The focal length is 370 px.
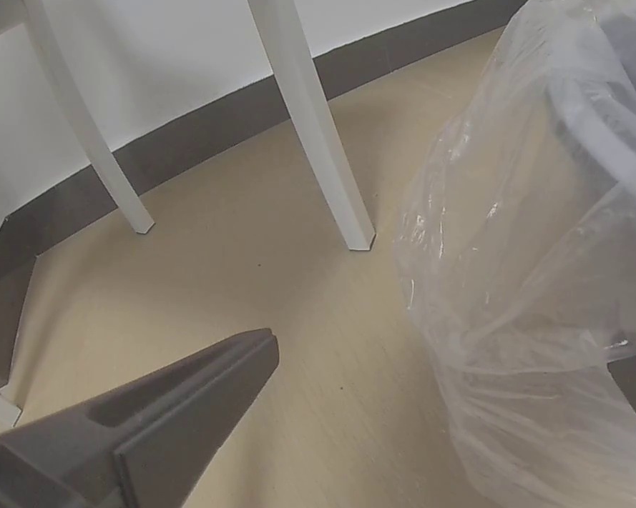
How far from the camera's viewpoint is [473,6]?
658 millimetres

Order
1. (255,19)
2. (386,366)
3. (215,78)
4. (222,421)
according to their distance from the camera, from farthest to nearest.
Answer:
(215,78) > (386,366) > (255,19) > (222,421)

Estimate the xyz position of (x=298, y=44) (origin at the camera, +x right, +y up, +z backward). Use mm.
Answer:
(-23, 157, -259)

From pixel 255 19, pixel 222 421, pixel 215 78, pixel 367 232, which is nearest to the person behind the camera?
pixel 222 421

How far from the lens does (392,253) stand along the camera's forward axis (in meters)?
0.387

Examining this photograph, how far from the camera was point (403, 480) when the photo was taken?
0.248 metres

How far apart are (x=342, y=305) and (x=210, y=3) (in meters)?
0.516

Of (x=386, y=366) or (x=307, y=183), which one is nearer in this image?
(x=386, y=366)

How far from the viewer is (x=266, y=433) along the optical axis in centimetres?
31.3

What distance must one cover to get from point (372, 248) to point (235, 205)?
243 millimetres

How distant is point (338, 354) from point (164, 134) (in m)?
0.504

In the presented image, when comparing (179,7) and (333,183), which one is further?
(179,7)

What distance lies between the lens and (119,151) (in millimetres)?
623

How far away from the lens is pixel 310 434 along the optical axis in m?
0.298

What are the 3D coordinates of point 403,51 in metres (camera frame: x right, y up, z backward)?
(0.162, 0.424, -0.682)

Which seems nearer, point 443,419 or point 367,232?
point 443,419

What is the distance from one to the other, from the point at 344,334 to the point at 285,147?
1.244ft

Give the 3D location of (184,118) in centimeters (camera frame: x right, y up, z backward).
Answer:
(-24.4, 22.2, -63.0)

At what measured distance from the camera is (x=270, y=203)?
52.5cm

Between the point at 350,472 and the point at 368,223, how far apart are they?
232 mm

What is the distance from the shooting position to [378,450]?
0.269 meters

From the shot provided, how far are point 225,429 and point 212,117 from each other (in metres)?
0.639

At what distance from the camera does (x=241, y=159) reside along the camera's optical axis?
645mm
